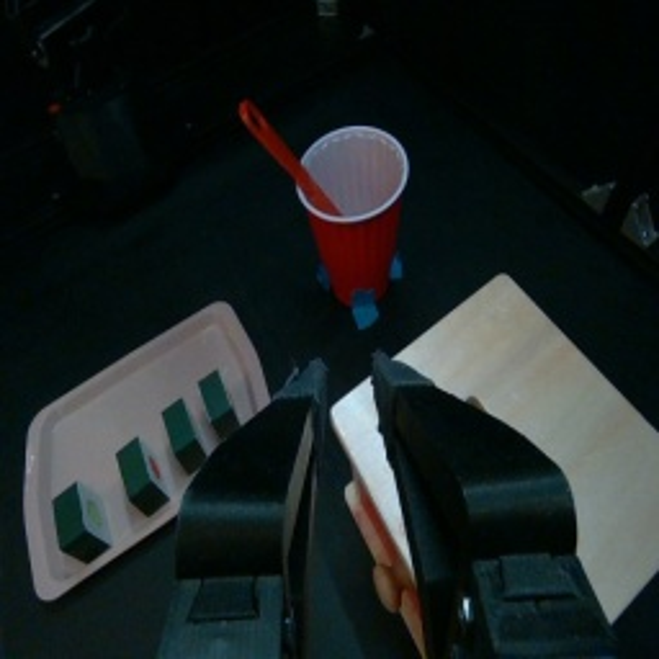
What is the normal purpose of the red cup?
Holding drinks
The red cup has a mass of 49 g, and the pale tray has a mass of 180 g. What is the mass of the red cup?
The mass of the red cup is 49 g.
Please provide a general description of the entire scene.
A dark surface holds a red cup with a red-handled utensil inside it, a pale tray bearing a row of green blocks, and a light wooden board. The black jaws of a gripper extend into the view from the bottom. The lighting is dim and the background is mostly dark.
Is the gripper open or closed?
Open
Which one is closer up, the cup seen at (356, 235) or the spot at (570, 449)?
The spot at (570, 449).
